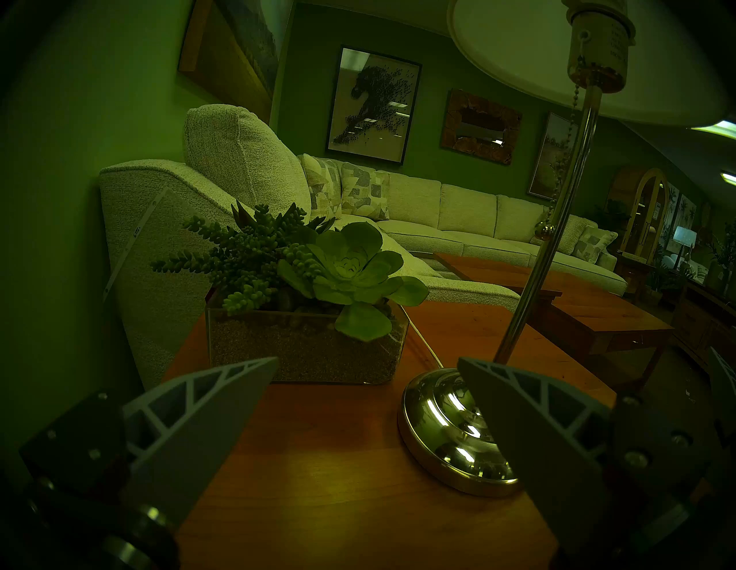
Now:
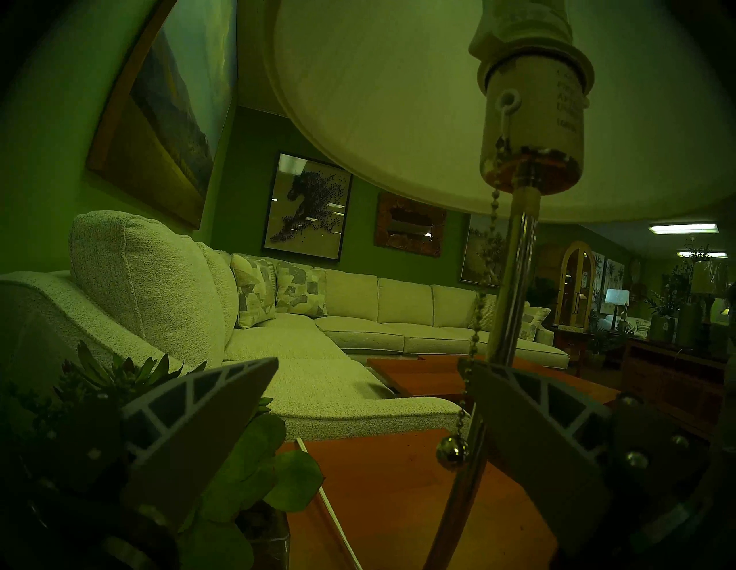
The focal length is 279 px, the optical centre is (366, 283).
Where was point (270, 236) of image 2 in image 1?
[333, 137]
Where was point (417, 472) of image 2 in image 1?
[480, 327]
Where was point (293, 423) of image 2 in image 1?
hidden
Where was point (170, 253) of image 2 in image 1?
[273, 143]
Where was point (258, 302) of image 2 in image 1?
[327, 202]
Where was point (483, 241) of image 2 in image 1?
[558, 152]
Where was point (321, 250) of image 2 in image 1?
[385, 152]
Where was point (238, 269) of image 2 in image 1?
[308, 169]
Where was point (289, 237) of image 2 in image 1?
[353, 138]
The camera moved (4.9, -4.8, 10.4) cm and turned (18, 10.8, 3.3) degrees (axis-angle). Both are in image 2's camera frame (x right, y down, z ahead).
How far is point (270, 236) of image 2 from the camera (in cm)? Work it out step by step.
Match in image 1: (333, 137)
Lens distortion: small
With the camera's turn undone = (333, 137) rotated by (-18, -10.8, -3.3) degrees = (278, 236)
Parallax in x = 278 - 270 = 8 px, too small to triangulate
Depth ~ 246.8 cm
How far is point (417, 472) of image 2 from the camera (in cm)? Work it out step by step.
Match in image 1: (480, 327)
Lens distortion: too large to triangulate
Depth ~ 38.1 cm
